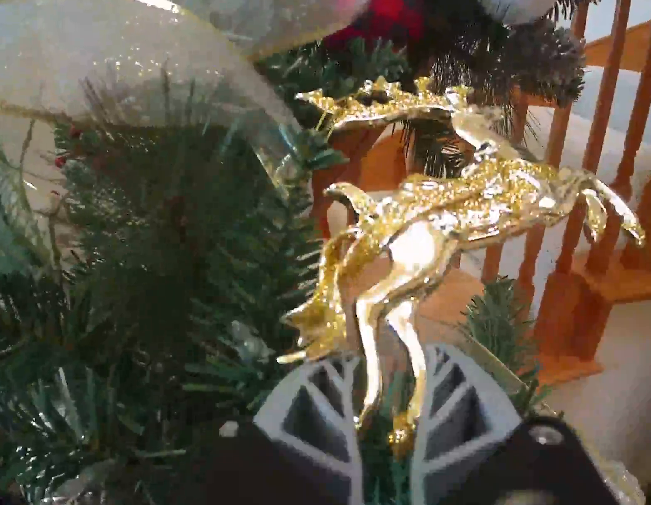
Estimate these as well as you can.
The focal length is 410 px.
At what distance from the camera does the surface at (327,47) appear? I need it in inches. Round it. Looks like 10 in.
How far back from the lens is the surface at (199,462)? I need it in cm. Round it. It's about 7 cm away.
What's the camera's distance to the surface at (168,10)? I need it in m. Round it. That's 0.16 m.
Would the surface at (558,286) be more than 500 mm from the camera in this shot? Yes
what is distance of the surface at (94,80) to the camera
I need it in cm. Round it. 15 cm, roughly.
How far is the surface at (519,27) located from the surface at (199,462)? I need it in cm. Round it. approx 36 cm
